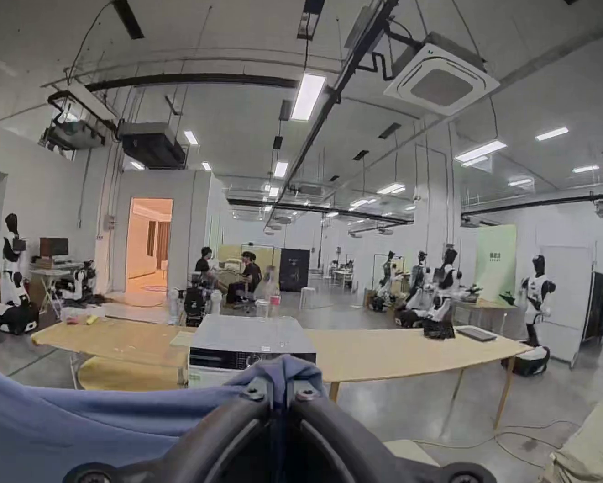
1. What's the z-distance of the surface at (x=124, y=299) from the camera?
438.7 cm
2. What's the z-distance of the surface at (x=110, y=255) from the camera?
509.0 cm
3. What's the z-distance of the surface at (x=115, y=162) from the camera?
495.7 cm
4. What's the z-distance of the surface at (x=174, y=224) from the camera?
561.0 cm
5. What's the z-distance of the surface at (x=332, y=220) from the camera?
815.7 cm
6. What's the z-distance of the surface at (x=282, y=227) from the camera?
816.0 cm
